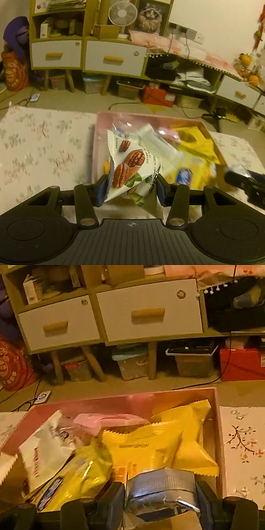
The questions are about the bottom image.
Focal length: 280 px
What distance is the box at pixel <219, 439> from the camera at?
approx. 238 millimeters
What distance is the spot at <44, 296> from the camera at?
approx. 1099 millimeters
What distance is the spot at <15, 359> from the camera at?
approx. 1346 millimeters
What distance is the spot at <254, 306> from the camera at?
approx. 815 millimeters
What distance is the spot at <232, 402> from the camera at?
approx. 904 millimeters
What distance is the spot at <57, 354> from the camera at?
approx. 1226 millimeters
